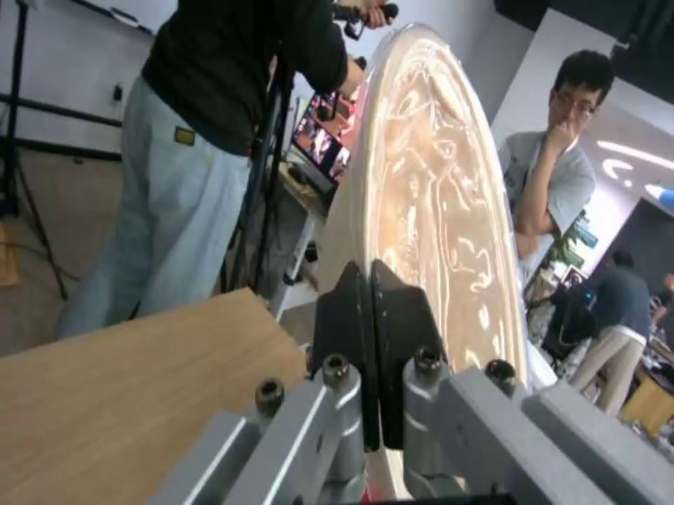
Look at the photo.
1. Which of these two is further from the camera: the spot at 157,366, the spot at 27,43?
The spot at 27,43
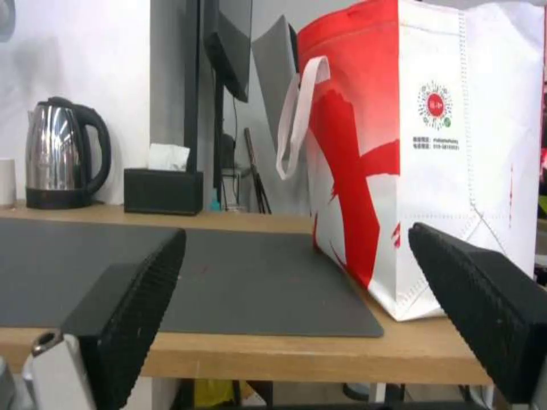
2. Which of these two is further from the camera: the spot at 272,38, the spot at 178,24?
The spot at 272,38
